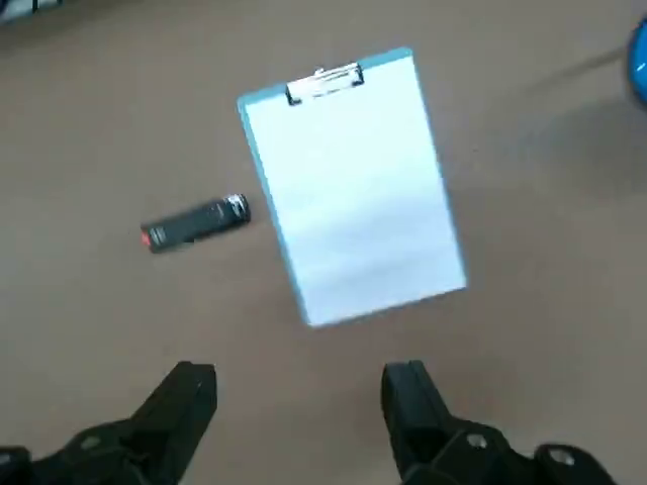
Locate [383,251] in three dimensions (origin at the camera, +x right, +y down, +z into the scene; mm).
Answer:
(74, 6, 507)

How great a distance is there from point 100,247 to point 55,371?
19.9cm

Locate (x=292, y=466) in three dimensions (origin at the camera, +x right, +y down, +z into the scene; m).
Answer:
(-0.049, 0.320, 0.565)

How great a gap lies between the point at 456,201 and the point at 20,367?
646 millimetres

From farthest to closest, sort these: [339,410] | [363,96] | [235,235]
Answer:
[339,410], [235,235], [363,96]

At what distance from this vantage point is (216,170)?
499mm

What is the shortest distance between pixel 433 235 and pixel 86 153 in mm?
459

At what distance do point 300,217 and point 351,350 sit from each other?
19.2 cm

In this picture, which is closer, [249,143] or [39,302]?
[249,143]

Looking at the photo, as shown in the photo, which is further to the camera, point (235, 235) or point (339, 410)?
point (339, 410)

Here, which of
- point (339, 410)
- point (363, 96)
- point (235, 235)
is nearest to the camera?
point (363, 96)

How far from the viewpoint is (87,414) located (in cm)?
56.2

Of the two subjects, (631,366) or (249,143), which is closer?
(249,143)

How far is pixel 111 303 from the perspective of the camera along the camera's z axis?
533 millimetres

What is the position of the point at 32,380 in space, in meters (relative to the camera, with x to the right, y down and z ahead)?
(-0.421, 0.192, 0.556)

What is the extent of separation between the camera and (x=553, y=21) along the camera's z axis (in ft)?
1.498

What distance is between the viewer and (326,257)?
0.511 m

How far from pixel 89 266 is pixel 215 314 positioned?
0.183 meters

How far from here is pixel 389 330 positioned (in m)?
0.525

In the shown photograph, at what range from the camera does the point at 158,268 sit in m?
0.523

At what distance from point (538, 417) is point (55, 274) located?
2.280 ft

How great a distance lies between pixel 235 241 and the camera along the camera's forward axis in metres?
0.513

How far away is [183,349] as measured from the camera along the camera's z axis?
54.1 cm
